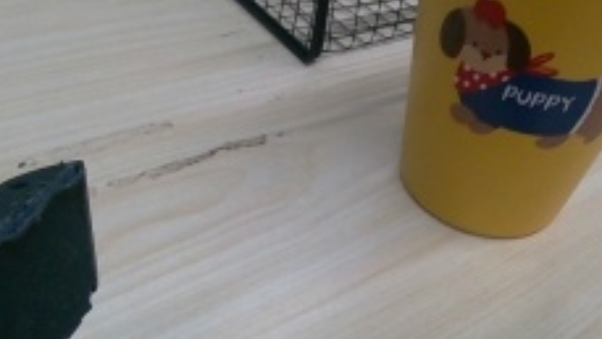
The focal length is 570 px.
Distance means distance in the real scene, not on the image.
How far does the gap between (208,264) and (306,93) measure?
0.100 meters

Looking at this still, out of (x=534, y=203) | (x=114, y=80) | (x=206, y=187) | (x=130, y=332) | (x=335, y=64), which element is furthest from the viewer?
(x=335, y=64)

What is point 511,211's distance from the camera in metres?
0.180

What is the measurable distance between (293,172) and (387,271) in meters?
0.054

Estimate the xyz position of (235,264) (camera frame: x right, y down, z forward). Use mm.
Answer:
(-20, 29, 178)

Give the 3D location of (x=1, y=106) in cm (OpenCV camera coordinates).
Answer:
(-11.9, -2.5, 22.7)

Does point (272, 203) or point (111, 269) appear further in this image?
point (272, 203)

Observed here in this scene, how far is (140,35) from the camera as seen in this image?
276 mm

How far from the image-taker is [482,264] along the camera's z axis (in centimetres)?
18.4

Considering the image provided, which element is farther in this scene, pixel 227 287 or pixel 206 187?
pixel 206 187

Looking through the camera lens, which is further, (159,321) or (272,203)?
(272,203)

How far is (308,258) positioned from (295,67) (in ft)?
0.370

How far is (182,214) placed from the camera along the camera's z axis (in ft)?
0.628

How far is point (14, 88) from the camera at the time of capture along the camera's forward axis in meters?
0.236

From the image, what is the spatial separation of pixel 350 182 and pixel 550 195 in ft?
0.223

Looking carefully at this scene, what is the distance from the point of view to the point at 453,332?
165mm

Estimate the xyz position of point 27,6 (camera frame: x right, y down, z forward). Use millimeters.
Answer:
(-139, -83, 289)

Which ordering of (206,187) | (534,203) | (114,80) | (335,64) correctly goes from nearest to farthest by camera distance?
(534,203)
(206,187)
(114,80)
(335,64)

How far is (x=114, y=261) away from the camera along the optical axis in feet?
0.574

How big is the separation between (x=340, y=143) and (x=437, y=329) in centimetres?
8.6

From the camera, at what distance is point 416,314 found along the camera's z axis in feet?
0.552

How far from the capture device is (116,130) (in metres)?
0.221
